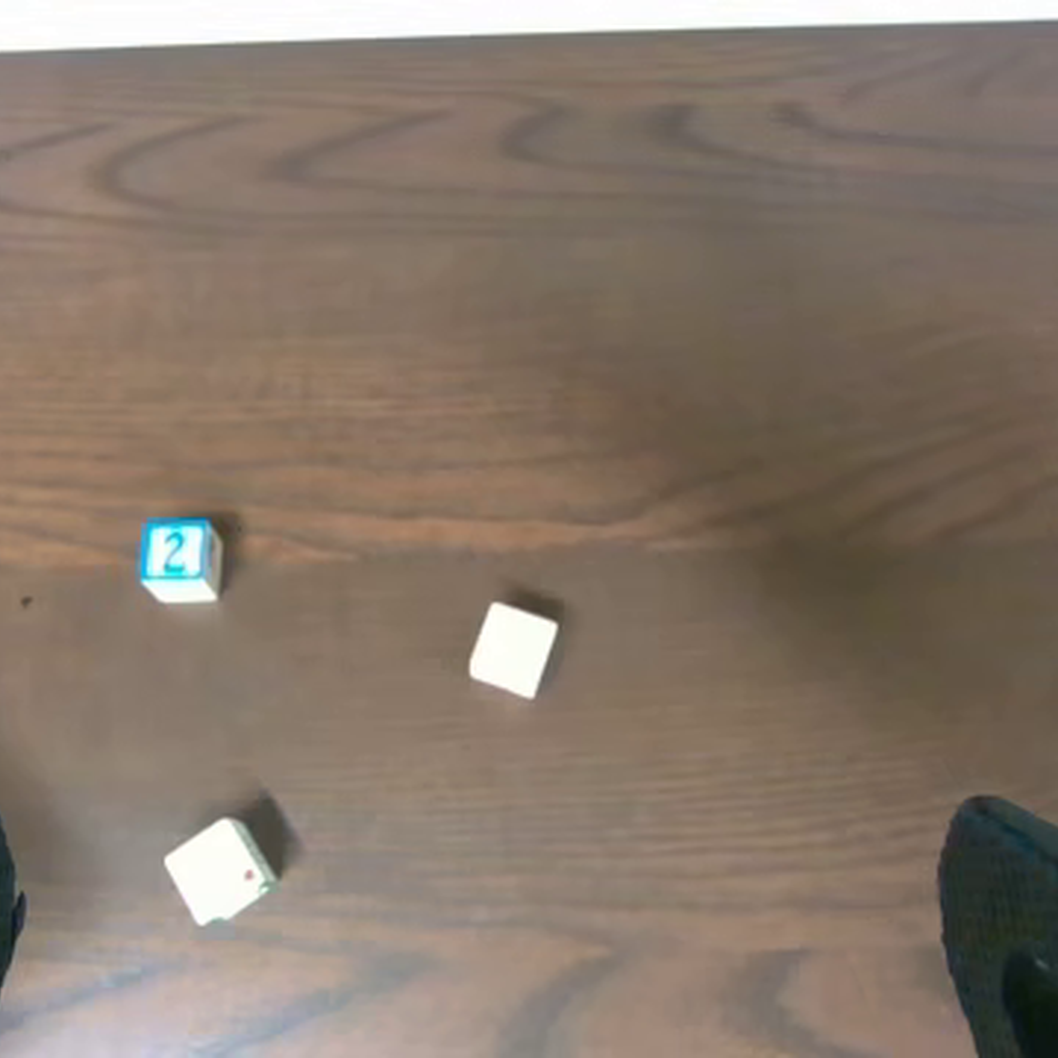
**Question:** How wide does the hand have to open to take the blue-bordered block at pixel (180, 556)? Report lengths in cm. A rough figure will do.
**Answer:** Maybe 4cm.

